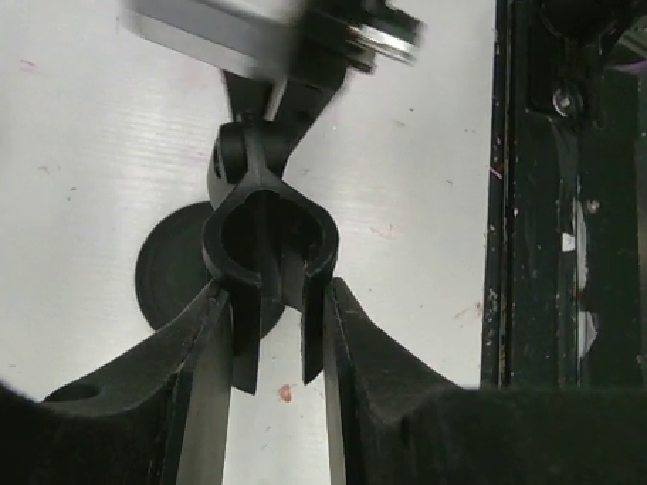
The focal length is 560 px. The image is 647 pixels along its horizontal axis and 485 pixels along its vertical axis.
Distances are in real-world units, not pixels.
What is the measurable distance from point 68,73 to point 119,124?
0.185ft

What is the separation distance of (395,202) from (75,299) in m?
0.259

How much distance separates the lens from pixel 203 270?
0.408 m

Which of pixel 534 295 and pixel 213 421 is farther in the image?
pixel 534 295

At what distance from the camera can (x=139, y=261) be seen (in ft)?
1.317

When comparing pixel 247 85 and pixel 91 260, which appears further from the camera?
pixel 91 260

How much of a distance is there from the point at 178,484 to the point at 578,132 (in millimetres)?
522

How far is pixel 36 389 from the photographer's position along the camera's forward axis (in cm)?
38.4

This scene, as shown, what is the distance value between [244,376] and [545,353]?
39.2 centimetres

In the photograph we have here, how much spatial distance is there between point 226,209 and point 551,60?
0.473 m

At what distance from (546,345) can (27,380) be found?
1.336 feet

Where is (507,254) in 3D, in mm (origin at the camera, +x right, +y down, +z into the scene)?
(157, 10, 483)

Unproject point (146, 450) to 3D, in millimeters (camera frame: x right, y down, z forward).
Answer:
(-20, 24, 63)

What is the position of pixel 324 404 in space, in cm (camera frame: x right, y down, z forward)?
(0.0, 12.3, 42.8)

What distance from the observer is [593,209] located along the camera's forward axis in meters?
0.503

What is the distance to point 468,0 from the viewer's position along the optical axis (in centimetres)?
50.9

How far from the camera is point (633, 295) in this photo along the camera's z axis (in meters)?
0.501

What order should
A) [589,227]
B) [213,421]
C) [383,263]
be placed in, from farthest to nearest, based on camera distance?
[589,227]
[383,263]
[213,421]

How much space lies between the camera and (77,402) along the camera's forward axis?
0.068 m

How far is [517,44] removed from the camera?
1.674 feet

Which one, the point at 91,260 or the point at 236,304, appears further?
the point at 91,260

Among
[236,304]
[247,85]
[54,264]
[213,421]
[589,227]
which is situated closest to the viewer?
[213,421]

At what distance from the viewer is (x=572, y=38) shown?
517 millimetres
